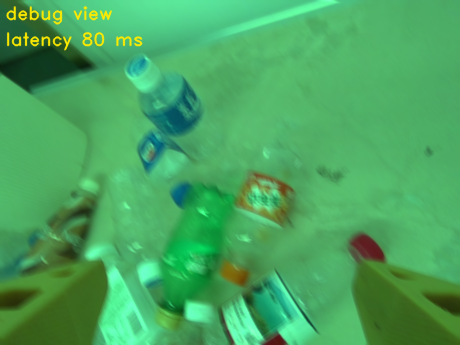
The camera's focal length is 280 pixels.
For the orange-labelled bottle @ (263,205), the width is 0.054 m.
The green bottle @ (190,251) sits 0.301 m from the camera.
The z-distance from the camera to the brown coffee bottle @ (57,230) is 0.415 m.
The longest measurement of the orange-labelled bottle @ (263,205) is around 0.155 m.
